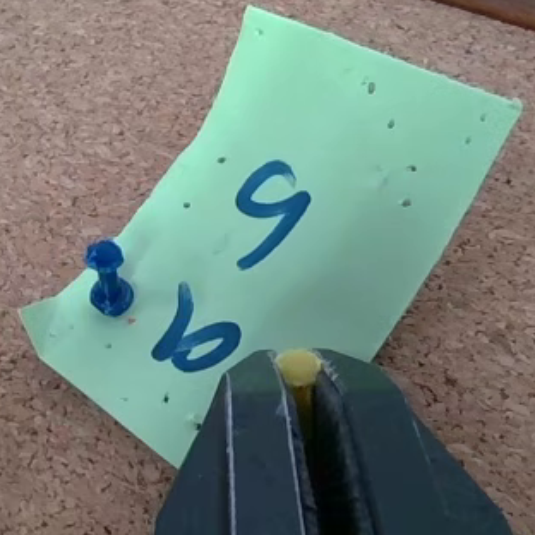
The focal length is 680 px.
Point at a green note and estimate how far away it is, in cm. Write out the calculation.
Pixel: (333, 189)
Edge pixels: (127, 427), (401, 62)
Size in the image = sqrt((401 - 127)**2 + (427 - 62)**2) = 456 px
Real size ~ 7.5 cm
Distance = focal length * real size / size in the image = 680 * 7.5 / 456 = 11.2 cm
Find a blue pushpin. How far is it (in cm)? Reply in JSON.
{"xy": [110, 273], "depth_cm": 10.9}
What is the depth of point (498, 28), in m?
0.145
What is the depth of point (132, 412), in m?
0.106
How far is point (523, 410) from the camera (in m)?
0.100
